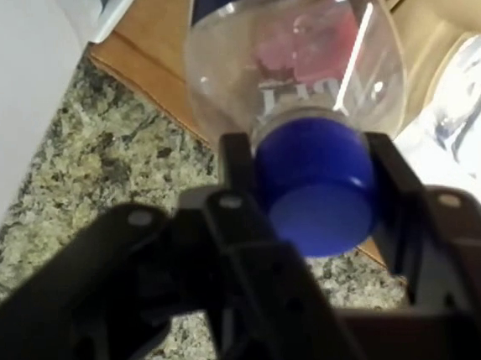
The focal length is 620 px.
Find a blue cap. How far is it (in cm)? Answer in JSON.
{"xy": [313, 161], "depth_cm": 14.2}
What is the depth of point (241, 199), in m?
0.127
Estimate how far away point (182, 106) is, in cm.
29.7
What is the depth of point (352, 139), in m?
0.152
